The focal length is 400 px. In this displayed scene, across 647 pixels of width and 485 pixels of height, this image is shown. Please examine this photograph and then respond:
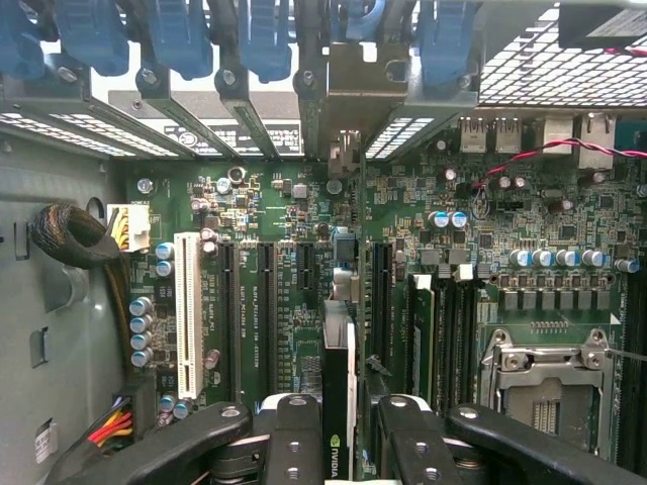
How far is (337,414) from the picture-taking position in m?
0.12

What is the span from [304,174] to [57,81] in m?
0.13

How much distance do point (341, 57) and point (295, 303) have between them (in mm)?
143

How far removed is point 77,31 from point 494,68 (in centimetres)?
12.1

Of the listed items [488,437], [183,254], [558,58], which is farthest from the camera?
[183,254]

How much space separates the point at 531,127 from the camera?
0.20m

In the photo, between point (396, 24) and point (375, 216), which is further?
point (375, 216)

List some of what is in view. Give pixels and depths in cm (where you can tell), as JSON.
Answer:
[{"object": "gpu", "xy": [340, 384], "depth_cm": 12.3}, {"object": "red wire", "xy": [557, 142]}, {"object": "motherboard", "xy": [302, 294], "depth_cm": 21.6}]

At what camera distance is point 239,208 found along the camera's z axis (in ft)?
0.70

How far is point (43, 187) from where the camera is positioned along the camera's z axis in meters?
0.16

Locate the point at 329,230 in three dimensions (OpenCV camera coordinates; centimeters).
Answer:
(0.3, -0.9, 21.4)

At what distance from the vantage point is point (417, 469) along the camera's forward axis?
0.248 ft

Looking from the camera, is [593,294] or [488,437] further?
[593,294]

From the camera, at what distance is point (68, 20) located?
0.285 feet

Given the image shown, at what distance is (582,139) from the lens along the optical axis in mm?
186

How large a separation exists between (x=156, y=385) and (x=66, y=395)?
0.05 meters

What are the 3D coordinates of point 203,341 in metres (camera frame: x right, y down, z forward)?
(-0.064, 0.051, 0.215)

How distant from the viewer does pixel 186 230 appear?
8.35 inches
